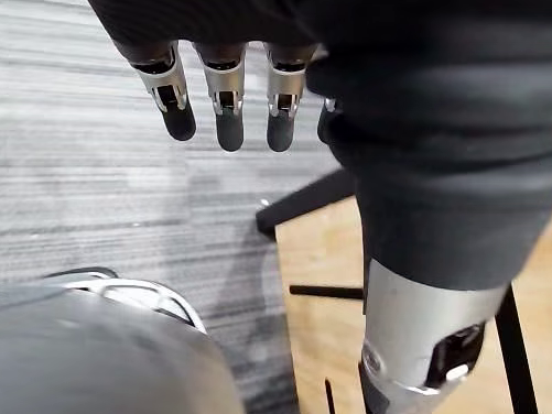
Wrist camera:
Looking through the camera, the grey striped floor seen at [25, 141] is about 560 mm away.
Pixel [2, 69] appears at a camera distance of 569 mm.
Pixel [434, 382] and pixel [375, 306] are 28 mm apart.
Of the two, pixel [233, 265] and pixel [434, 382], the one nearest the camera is pixel [434, 382].
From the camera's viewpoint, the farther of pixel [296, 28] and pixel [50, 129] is pixel [50, 129].
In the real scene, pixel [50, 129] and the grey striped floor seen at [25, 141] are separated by 43 mm, point to point.
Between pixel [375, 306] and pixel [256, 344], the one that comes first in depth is pixel [375, 306].
